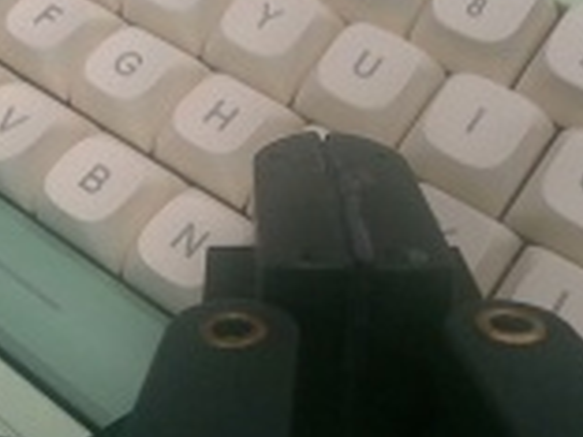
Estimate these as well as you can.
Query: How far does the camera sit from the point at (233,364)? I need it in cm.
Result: 6.8 cm
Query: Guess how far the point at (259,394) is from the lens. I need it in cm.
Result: 6.4 cm
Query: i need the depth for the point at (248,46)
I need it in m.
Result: 0.128 m
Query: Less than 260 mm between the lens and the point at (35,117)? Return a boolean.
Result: true
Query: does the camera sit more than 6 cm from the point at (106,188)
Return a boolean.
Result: true
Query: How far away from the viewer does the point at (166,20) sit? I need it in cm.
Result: 13.5 cm
